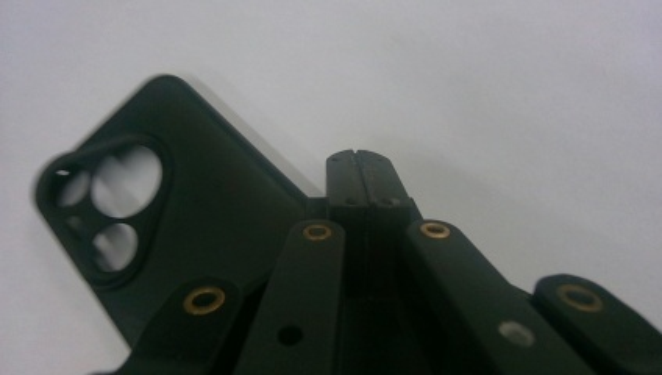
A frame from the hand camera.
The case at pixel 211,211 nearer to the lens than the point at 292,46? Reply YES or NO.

YES

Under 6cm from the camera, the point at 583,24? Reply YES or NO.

NO

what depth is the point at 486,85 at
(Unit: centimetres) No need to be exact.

Maybe 13cm.

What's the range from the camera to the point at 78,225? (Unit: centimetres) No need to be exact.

I'd estimate 13cm.

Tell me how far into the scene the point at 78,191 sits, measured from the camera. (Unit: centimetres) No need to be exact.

Depth: 14cm.

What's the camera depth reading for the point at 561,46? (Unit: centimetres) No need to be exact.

Looks like 13cm.

